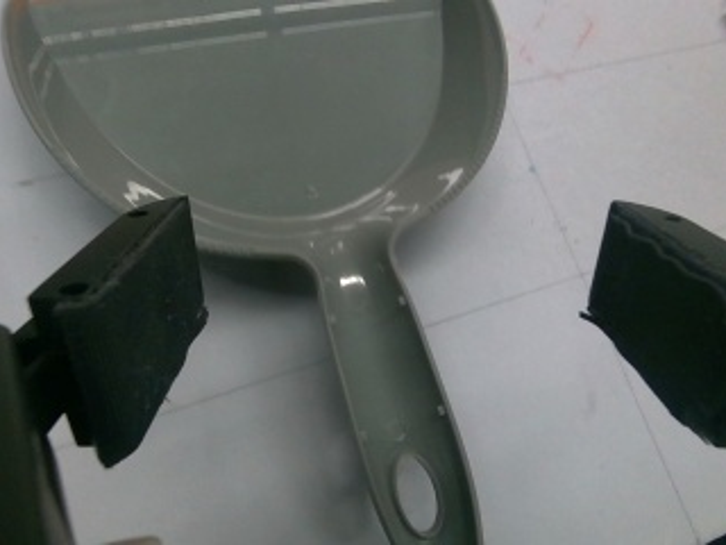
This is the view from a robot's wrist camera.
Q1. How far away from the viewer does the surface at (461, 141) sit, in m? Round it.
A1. It's about 0.20 m away.

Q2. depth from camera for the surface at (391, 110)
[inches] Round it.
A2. 8 in from the camera.

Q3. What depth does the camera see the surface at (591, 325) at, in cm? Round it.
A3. Roughly 20 cm.

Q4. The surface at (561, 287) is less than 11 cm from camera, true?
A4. no

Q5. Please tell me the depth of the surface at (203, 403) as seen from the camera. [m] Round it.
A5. That's 0.17 m.

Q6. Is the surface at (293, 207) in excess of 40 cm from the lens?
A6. no

